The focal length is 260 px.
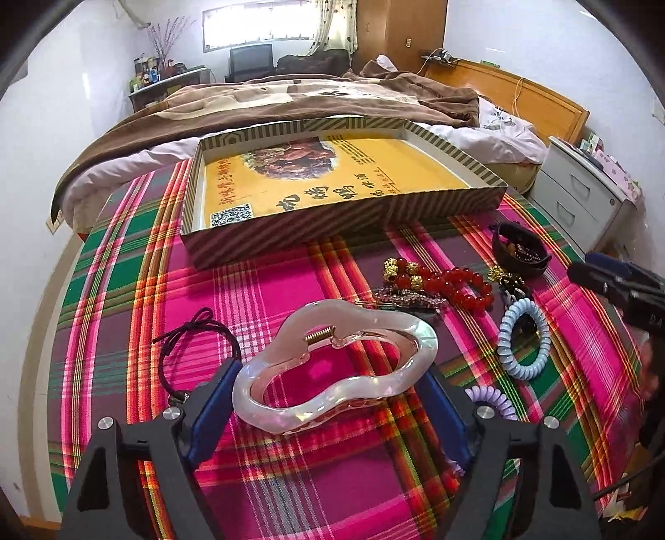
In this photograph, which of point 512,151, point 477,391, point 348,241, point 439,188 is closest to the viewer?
point 477,391

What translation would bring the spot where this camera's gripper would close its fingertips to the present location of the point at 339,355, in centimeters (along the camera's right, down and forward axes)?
(0.6, 0.1, 0.9)

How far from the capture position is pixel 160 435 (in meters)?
0.055

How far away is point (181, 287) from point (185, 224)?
4.5 cm

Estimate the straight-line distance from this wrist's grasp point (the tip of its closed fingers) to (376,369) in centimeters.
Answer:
2.8

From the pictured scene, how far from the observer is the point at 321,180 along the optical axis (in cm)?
24.8

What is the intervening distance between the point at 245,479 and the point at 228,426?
0.029 meters

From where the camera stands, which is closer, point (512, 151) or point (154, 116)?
point (154, 116)

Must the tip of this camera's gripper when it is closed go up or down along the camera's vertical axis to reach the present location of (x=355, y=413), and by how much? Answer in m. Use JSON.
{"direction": "down", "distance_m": 0.028}

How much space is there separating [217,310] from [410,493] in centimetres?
15.4

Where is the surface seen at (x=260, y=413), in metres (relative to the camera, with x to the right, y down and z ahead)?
(-0.026, 0.045, 0.084)

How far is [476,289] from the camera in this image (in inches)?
6.71

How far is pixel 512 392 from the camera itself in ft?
0.399

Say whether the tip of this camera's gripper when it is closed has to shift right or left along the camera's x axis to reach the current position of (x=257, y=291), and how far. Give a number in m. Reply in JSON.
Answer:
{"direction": "left", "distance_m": 0.047}

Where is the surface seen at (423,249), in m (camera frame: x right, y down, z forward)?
(0.076, -0.033, 0.195)

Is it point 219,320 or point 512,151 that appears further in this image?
point 512,151

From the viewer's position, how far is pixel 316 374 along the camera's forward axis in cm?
13.2

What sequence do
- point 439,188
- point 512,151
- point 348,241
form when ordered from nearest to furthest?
point 348,241 < point 439,188 < point 512,151

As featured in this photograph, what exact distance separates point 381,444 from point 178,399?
10.5cm

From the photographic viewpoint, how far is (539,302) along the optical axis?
0.166 m

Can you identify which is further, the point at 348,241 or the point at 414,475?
the point at 348,241

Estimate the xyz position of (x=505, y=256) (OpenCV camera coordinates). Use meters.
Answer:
(0.151, -0.029, 0.181)

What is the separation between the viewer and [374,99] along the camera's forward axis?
82.4cm

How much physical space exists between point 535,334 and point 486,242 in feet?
0.330

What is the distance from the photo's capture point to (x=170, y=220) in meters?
0.213

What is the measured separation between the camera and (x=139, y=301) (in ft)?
0.503

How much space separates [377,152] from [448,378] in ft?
0.977
